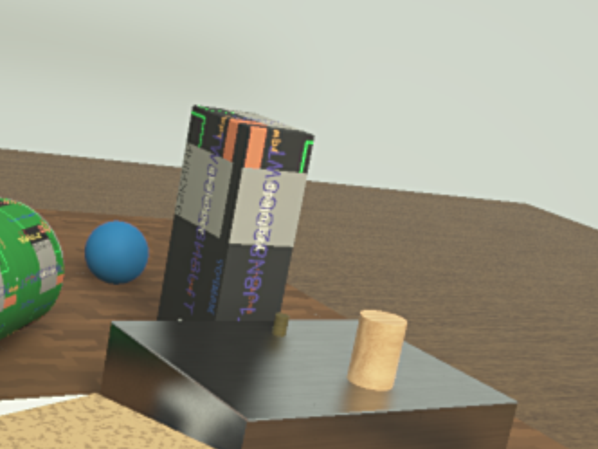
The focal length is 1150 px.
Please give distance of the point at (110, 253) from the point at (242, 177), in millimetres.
188 mm
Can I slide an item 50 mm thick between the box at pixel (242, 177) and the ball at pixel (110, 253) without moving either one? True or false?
true
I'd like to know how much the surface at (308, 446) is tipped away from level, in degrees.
90 deg
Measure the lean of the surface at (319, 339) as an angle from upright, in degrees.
90 deg
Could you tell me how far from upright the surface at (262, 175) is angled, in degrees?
0 deg
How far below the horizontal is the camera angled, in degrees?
10 deg
